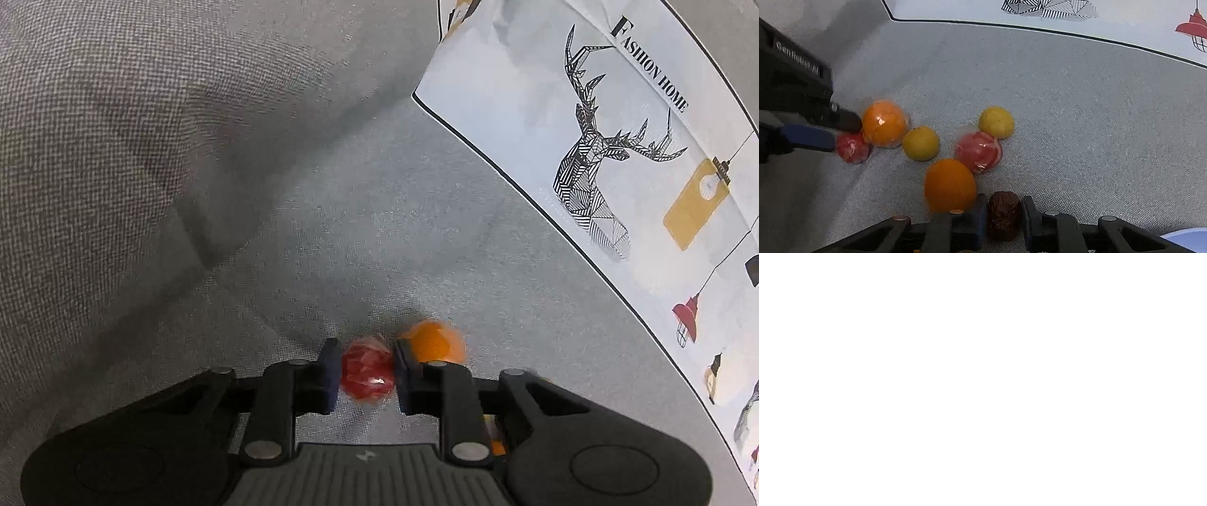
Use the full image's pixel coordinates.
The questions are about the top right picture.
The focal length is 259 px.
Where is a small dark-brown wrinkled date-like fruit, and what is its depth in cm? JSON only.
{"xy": [1003, 215], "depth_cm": 13.3}
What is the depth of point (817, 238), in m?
0.163
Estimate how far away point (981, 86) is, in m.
0.239
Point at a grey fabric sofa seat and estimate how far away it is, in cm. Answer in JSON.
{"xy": [1093, 123], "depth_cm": 20.6}
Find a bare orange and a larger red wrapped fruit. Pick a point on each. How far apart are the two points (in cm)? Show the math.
Bare orange: at (949, 184), depth ≈ 15.8 cm
Larger red wrapped fruit: at (977, 151), depth ≈ 17.5 cm
Offset across the image ≈ 2.6 cm
Depth offset = 17.5 - 15.8 = 1.7 cm
Distance = √(offset across the image² + depth offset²) = √(2.6² + 1.7²) = 3.1 cm
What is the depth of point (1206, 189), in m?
0.160
